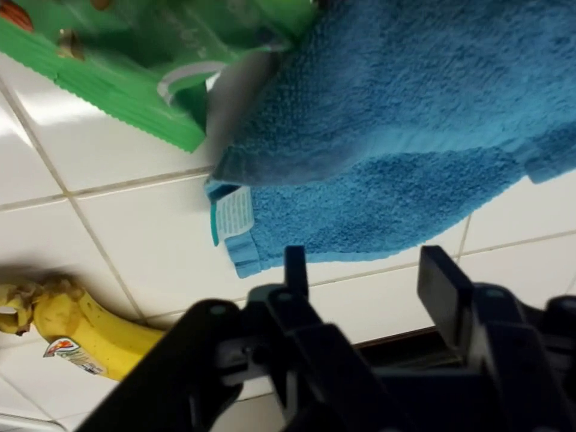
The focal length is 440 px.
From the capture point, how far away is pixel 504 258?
1.062ft

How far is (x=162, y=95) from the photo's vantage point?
0.516 feet

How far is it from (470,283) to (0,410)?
1.242 feet

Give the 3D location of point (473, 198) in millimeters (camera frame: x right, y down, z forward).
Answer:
(100, -9, 240)

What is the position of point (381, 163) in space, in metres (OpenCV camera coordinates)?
(0.047, -0.027, 0.224)

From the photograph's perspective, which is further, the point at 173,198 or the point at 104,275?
the point at 104,275

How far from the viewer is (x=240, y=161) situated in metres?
0.175

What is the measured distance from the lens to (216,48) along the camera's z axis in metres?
0.147

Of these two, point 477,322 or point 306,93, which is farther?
point 306,93

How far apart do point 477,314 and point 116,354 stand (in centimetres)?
22.4

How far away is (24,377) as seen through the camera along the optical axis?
1.057 feet

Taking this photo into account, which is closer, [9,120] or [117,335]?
[9,120]

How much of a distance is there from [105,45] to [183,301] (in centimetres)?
18.2

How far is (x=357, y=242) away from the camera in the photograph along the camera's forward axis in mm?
259

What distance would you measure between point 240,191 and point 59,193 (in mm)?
89

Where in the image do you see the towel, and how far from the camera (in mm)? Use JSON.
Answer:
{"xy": [437, 102], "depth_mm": 182}

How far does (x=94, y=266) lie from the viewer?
10.04 inches

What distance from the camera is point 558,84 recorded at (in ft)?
0.604
